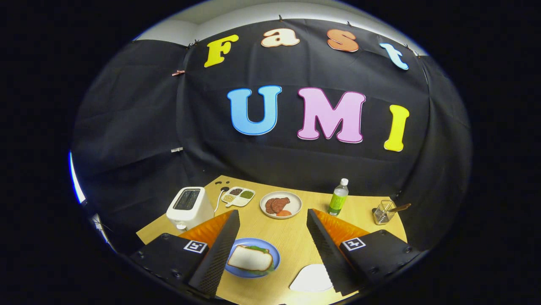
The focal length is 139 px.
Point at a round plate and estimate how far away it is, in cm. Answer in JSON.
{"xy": [292, 202], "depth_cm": 64.9}
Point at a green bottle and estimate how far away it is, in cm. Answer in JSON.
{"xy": [338, 197], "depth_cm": 50.0}
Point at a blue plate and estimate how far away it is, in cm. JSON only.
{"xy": [274, 253], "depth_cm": 35.1}
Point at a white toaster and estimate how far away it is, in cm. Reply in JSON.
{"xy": [188, 206], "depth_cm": 38.3}
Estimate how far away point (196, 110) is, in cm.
86.3
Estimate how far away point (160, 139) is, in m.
0.751
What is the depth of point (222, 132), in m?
0.858
